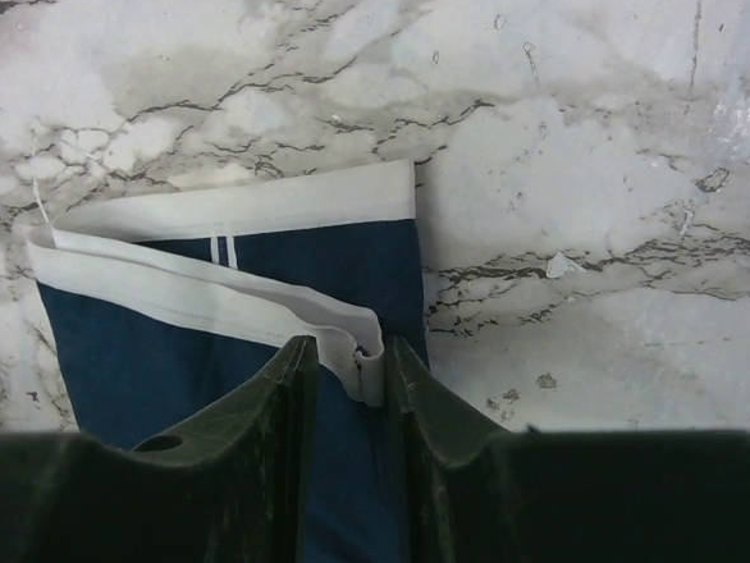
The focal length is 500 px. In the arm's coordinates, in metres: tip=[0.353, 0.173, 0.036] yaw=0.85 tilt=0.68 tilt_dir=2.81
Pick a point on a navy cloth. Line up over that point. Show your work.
Navy cloth: pixel (138, 374)
Spot straight below the gripper: (357, 342)
Offset right in the picture ≈ -0.086 m
Offset up in the picture ≈ -0.021 m
Picture right, in the arm's axes = (cos(yaw), sin(yaw)) = (cos(0.85), sin(0.85)) = (0.660, 0.751)
Picture up, in the arm's axes = (-sin(yaw), cos(yaw)) = (-0.751, 0.660)
Move = offset right × picture right + offset up × picture up = -0.086 × (0.660, 0.751) + (-0.021) × (-0.751, 0.660) = (-0.041, -0.078) m
Goal = tip + move = (0.353, 0.173) + (-0.041, -0.078) = (0.312, 0.095) m
Length of the move = √((-0.041)² + (-0.078)²) = 0.088 m
Lined up already (within 0.02 m)? 0.088 ≥ 0.02, so no
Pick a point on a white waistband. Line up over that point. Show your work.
White waistband: pixel (83, 253)
Spot straight below the gripper: (357, 342)
Offset right in the picture ≈ -0.098 m
Offset up in the picture ≈ 0.025 m
Picture right, in the arm's axes = (cos(yaw), sin(yaw)) = (cos(0.85), sin(0.85)) = (0.660, 0.751)
Picture up, in the arm's axes = (-sin(yaw), cos(yaw)) = (-0.751, 0.660)
Move = offset right × picture right + offset up × picture up = -0.098 × (0.660, 0.751) + 0.025 × (-0.751, 0.660) = (-0.083, -0.057) m
Goal = tip + move = (0.353, 0.173) + (-0.083, -0.057) = (0.270, 0.116) m
Length of the move = √((-0.083)² + (-0.057)²) = 0.101 m
Lined up already (within 0.02 m)? 0.101 ≥ 0.02, so no
